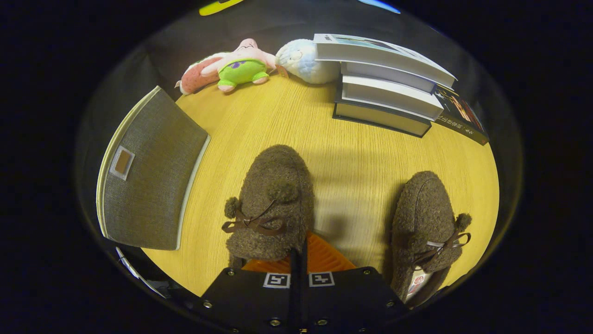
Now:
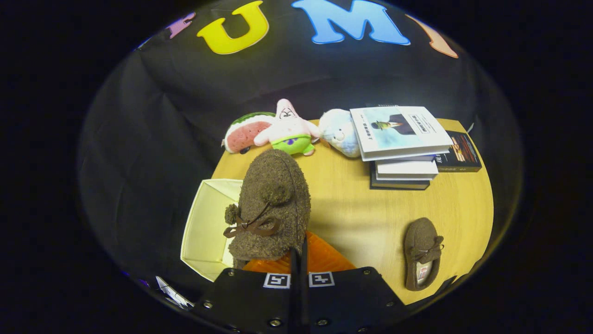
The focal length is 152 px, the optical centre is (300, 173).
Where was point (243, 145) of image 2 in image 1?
[196, 84]
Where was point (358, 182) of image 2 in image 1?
[316, 108]
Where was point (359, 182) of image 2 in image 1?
[317, 108]
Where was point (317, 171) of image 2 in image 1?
[265, 100]
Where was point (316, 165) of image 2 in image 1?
[265, 95]
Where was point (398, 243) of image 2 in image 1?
[378, 216]
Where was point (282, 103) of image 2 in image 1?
[245, 41]
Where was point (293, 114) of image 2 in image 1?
[252, 47]
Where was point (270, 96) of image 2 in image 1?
[237, 39]
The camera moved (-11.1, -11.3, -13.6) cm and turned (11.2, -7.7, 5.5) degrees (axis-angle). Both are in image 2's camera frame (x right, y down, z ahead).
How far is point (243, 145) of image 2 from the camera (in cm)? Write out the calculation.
Same point in image 1: (196, 84)
Lens distortion: too large to triangulate
Estimated depth ~ 60.7 cm
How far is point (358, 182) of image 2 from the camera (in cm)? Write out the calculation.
Same point in image 1: (316, 108)
Lens distortion: too large to triangulate
Estimated depth ~ 40.9 cm
